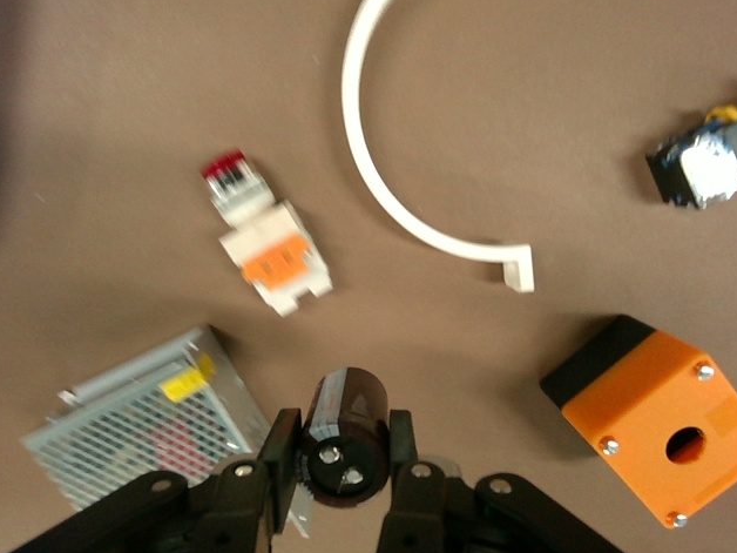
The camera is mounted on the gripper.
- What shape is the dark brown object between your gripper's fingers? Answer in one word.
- Cylinder
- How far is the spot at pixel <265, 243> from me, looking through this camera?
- 0.220 m
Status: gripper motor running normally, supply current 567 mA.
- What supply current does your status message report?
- The reported supply current is 567 mA.
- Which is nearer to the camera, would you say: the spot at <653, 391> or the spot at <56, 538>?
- the spot at <56, 538>
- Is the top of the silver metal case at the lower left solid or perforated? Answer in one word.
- Perforated
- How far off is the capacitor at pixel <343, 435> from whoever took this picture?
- 0.135 m
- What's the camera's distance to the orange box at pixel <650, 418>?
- 0.223 m
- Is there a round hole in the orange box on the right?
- Yes, the orange box has a round hole in it.
